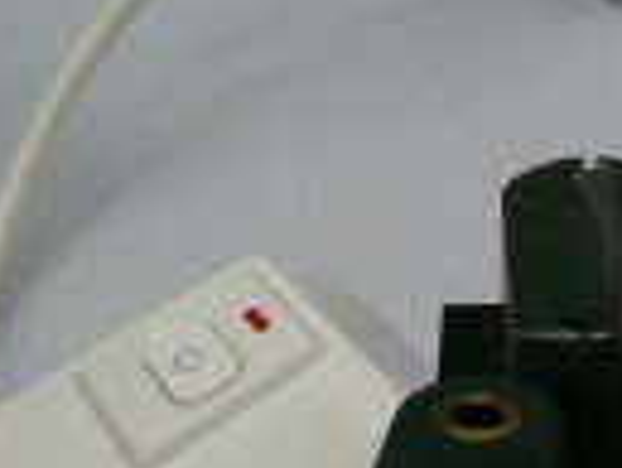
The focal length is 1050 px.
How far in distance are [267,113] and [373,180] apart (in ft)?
0.140

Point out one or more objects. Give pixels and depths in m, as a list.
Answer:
- switch [180, 373]: 0.191 m

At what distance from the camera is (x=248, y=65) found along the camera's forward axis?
0.994 ft

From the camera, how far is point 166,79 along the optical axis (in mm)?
305

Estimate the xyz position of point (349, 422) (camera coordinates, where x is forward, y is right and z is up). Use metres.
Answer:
(0.180, 0.007, -0.032)

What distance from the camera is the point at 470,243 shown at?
0.775ft

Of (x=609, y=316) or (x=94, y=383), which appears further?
(x=94, y=383)

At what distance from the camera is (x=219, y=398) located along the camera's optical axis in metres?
0.186

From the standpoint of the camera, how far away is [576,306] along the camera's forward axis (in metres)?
0.079

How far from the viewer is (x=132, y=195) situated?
0.892ft

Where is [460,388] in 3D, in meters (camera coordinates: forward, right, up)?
(0.074, 0.011, -0.011)

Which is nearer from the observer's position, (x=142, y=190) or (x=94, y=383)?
(x=94, y=383)

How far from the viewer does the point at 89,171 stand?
0.282 meters

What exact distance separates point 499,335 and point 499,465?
0.022m

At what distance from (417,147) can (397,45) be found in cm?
4.5

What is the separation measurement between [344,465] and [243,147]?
12.1 cm

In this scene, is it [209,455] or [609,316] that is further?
[209,455]

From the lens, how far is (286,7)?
322 mm
